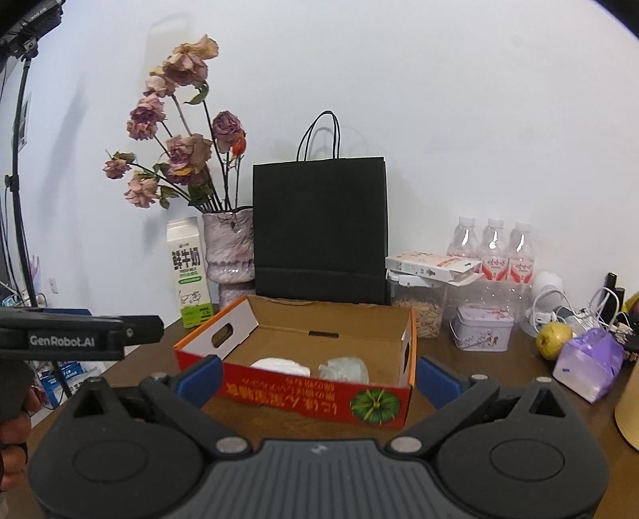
### Distance of the pale wad at 343,369 from the lens?
approximately 36.2 cm

### Compute the depth of the spot at pixel 394,236 in camera coordinates.
approximately 58.7 cm

### Determine the distance from the pale wad at 343,369 to the spot at pixel 524,167.
approximately 52.2 cm

### Where along the depth axis is the spot at pixel 312,278, counting from the camera?
approximately 54.1 cm

### Give the depth of the spot at pixel 427,246 relative to the camera.
approximately 57.3 cm

